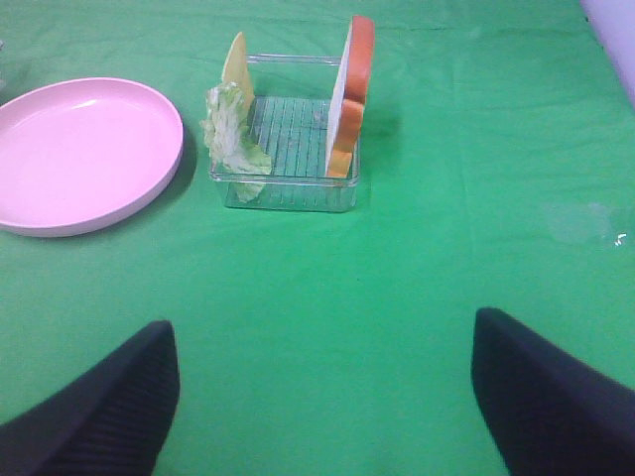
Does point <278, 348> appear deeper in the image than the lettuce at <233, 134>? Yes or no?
no
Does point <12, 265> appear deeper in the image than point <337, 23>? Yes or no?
no
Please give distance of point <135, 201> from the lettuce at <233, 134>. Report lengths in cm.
roughly 11.2 cm
